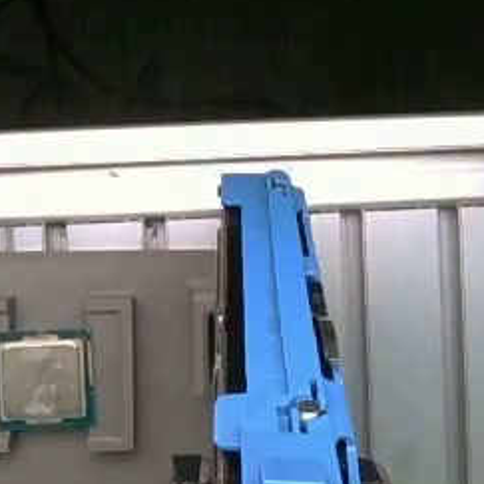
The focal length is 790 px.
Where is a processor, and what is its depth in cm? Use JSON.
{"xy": [46, 381], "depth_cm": 29.9}
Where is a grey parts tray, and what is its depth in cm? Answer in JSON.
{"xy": [156, 337], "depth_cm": 31.2}
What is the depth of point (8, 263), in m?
0.312
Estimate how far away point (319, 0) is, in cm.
115.6
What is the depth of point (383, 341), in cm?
32.3
